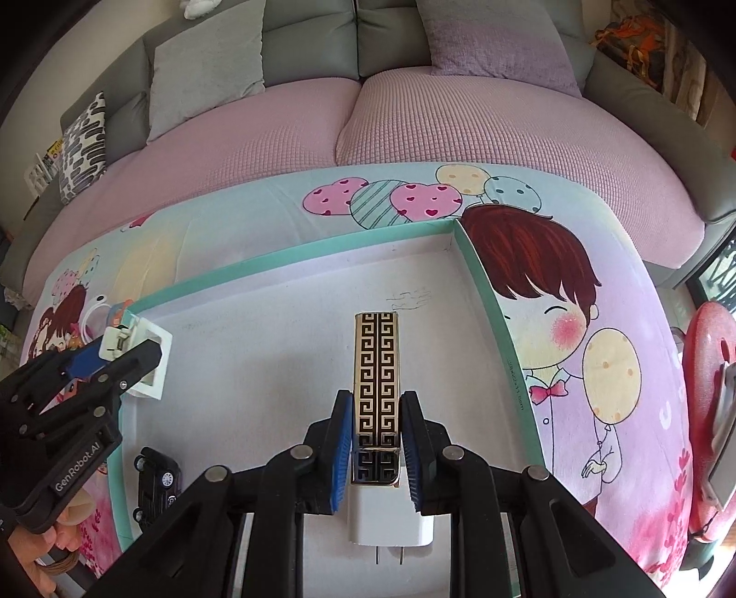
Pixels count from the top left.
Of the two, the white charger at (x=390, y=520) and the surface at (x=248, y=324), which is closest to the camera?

The white charger at (x=390, y=520).

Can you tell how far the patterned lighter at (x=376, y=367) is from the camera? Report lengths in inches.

4.7 in.

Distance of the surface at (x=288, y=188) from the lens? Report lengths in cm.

26.4 cm.

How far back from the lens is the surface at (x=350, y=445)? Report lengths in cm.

10.8 cm.

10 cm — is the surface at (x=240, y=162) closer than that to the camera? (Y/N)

N.

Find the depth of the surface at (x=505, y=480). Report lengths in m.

0.067 m.

